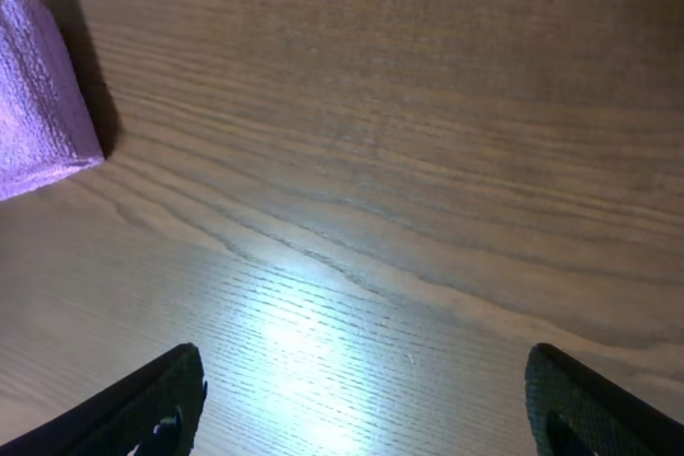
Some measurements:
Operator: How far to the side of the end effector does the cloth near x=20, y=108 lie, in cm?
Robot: Left by 20.9 cm
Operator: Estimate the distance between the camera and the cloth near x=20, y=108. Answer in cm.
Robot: ~25.0 cm
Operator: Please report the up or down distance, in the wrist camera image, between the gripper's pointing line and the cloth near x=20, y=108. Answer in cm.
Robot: Up by 3.3 cm
